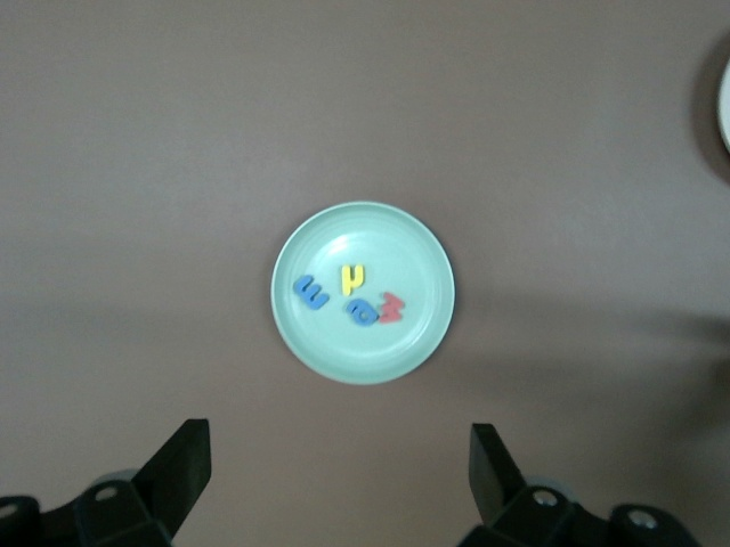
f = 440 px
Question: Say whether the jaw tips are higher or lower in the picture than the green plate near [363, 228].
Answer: lower

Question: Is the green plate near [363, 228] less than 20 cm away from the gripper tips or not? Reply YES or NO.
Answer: NO

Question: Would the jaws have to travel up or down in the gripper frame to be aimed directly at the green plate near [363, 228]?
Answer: up

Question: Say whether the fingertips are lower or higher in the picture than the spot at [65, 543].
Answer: higher

